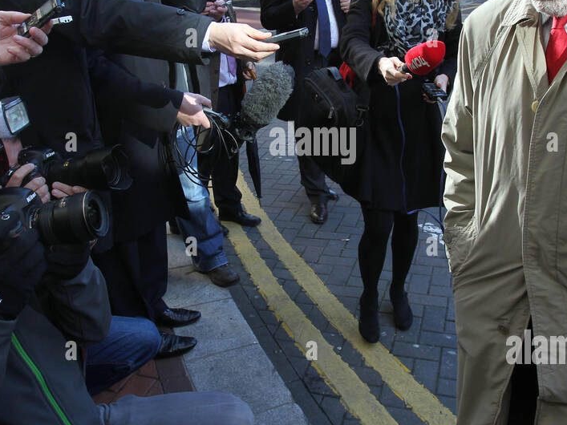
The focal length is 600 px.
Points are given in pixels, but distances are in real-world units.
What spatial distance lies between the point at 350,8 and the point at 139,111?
4.19ft

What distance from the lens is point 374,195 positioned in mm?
3204

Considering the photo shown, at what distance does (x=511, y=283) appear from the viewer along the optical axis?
1804mm

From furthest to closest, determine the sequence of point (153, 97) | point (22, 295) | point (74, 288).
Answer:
point (153, 97) → point (74, 288) → point (22, 295)

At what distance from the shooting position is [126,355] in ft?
7.89

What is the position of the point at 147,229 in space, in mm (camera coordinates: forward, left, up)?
(3151, 695, -84)

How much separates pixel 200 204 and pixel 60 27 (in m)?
1.81

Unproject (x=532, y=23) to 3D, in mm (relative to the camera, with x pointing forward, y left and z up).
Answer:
(1744, -749, 567)

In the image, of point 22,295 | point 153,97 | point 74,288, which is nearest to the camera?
point 22,295

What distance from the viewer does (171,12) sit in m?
2.14

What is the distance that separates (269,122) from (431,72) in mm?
961

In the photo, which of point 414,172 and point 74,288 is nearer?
point 74,288

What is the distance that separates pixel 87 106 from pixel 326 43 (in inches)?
104

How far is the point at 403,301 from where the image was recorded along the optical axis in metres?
3.57

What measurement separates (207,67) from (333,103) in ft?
5.62

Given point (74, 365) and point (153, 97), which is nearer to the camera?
point (74, 365)

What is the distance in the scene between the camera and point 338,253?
14.8ft

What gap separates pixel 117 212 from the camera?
3069 millimetres

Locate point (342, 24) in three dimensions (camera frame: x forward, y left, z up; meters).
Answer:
(4.79, -0.48, 1.53)

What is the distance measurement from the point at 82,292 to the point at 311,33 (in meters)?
3.37

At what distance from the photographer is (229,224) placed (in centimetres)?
510

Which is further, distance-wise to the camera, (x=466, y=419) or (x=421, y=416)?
(x=421, y=416)

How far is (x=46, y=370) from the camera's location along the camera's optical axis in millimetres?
1854
